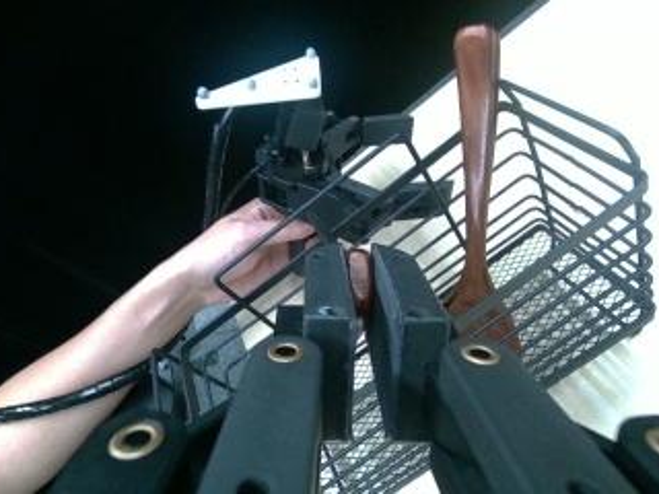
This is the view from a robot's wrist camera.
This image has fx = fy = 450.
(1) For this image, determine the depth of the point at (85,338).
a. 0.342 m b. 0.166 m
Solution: a
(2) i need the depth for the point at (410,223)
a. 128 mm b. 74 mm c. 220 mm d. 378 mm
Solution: d
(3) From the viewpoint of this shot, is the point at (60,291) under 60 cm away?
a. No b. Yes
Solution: a
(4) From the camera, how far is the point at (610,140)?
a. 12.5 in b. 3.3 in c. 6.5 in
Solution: a
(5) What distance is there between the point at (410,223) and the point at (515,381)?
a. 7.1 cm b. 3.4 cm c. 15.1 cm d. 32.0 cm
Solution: d
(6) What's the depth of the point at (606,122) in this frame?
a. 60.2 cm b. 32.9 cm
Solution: b
